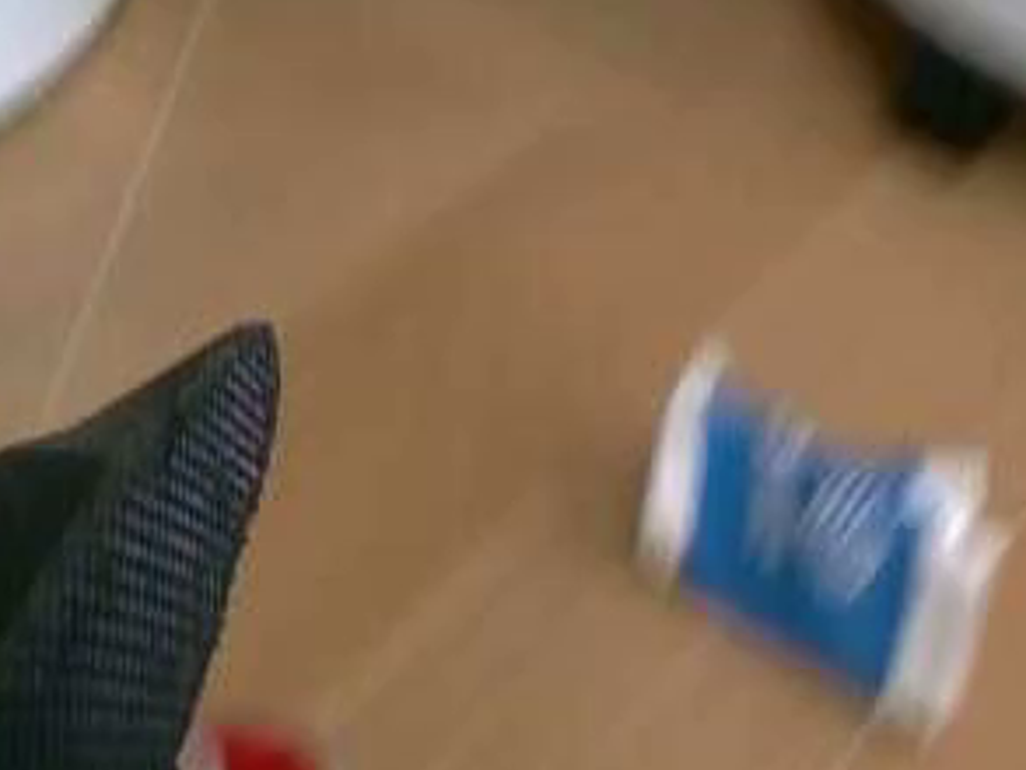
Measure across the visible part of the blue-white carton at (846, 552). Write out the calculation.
Physical size ≈ 12.4 cm
Edges: (649, 472), (986, 609)
Apparent size = sqrt((986 - 649)^2 + (609 - 472)^2) = 364 px
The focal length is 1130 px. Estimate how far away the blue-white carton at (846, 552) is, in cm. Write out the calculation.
Depth = focal length * physical size / apparent size = 1130 * 12.4 / 364 = 38.5 cm
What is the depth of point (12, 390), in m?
0.485
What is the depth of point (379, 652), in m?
0.417
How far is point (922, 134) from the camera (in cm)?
59.0
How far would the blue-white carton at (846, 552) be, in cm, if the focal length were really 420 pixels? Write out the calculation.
Depth = focal length * physical size / apparent size = 420 * 12.4 / 364 = 14.3 cm
